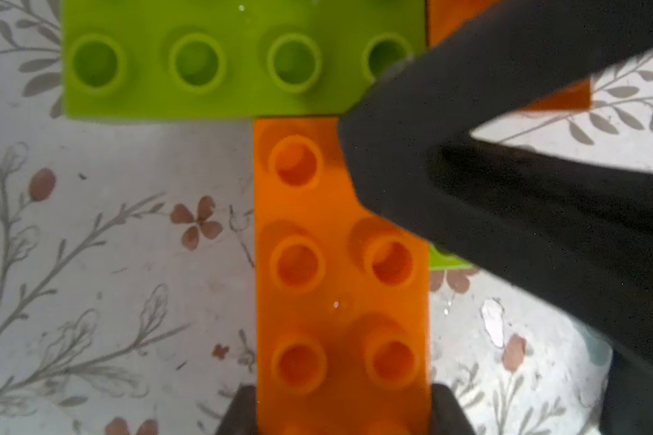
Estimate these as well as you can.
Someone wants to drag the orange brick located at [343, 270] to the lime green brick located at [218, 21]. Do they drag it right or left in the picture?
left

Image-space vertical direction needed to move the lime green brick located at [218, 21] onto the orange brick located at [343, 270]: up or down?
down

